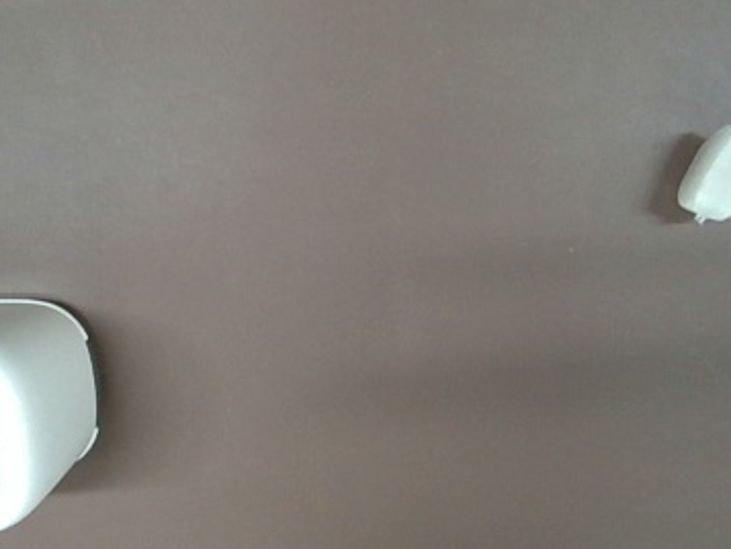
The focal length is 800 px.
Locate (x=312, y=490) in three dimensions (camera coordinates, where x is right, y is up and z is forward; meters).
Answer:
(-0.043, -0.174, 0.628)

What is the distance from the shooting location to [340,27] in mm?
593

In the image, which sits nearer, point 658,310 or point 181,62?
point 181,62

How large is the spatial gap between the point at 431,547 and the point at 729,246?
0.328 metres

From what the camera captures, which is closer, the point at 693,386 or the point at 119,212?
the point at 119,212

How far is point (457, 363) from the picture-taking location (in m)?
0.627

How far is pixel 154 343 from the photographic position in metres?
0.604

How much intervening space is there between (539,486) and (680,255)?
209mm

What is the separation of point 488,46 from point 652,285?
22.0 centimetres

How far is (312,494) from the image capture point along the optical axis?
62.8cm

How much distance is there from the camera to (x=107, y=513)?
61.4cm

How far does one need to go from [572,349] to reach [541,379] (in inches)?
1.31

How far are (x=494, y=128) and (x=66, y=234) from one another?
332 mm

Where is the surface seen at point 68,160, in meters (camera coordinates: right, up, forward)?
(-0.224, 0.086, 0.584)

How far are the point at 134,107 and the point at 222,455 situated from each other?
0.910ft

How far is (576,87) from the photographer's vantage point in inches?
24.18

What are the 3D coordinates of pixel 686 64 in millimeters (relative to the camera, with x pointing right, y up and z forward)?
(233, 152, 620)

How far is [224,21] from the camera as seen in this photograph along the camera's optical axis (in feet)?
1.919

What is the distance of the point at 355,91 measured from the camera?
599mm

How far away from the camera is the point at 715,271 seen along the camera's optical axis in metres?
0.638
